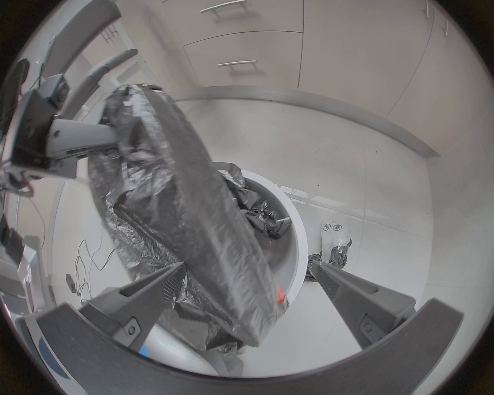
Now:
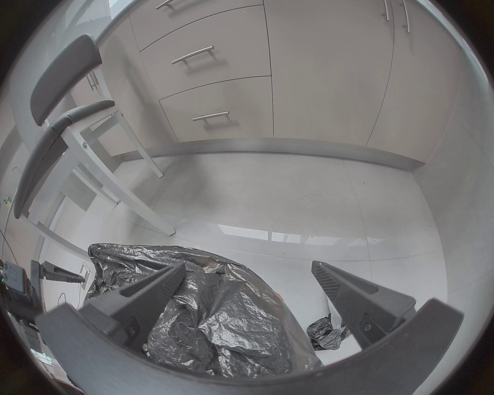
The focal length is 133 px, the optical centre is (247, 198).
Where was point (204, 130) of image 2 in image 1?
[229, 76]
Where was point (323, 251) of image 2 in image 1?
[325, 200]
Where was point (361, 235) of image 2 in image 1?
[361, 196]
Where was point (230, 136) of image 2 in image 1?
[255, 84]
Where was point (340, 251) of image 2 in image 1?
[340, 204]
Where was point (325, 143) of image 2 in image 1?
[347, 106]
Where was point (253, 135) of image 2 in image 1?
[278, 85]
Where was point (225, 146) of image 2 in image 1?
[248, 94]
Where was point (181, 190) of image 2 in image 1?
[203, 133]
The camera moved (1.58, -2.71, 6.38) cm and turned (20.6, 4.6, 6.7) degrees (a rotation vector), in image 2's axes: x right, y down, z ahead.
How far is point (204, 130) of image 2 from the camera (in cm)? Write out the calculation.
In image 1: (229, 76)
Lens distortion: too large to triangulate
Depth ≈ 51.8 cm
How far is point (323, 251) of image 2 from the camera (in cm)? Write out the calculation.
In image 1: (325, 200)
Lens distortion: too large to triangulate
Depth ≈ 33.0 cm
